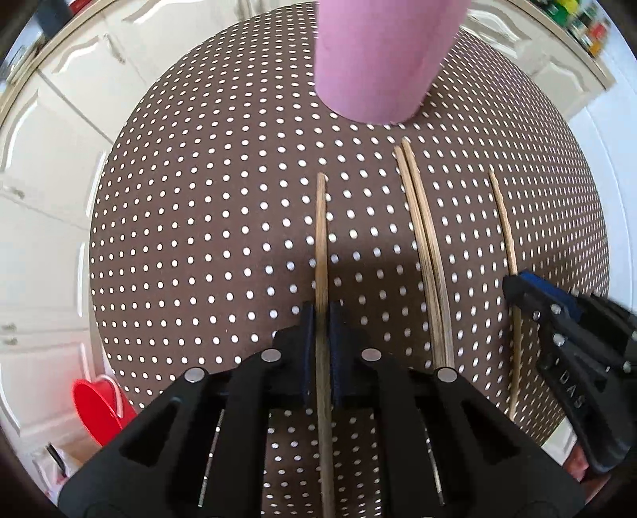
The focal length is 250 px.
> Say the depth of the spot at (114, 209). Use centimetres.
12.7 cm from the camera.
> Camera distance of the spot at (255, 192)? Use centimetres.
That's 13.0 cm.
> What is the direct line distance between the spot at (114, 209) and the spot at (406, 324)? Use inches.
Around 8.0 in, point to point.
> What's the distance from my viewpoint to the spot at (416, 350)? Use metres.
Roughly 0.117 m.
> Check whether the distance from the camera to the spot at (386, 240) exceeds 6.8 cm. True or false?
True.
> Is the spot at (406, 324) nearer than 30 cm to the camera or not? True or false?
True.
